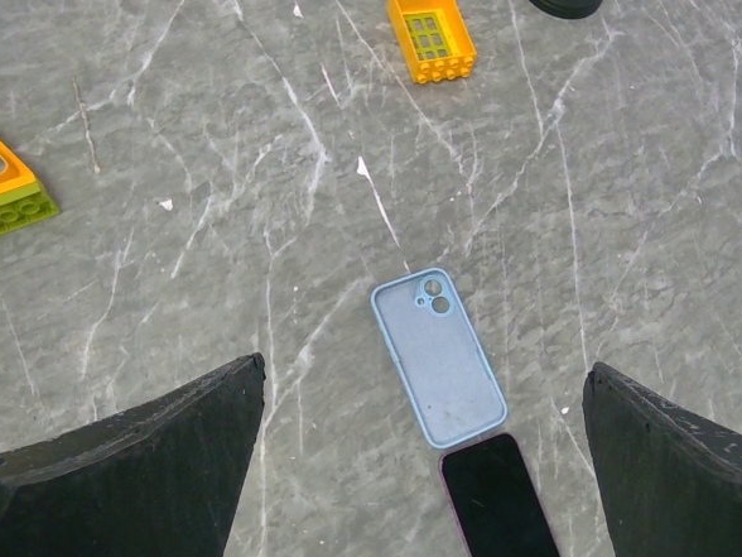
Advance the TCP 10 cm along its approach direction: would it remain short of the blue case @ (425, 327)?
yep

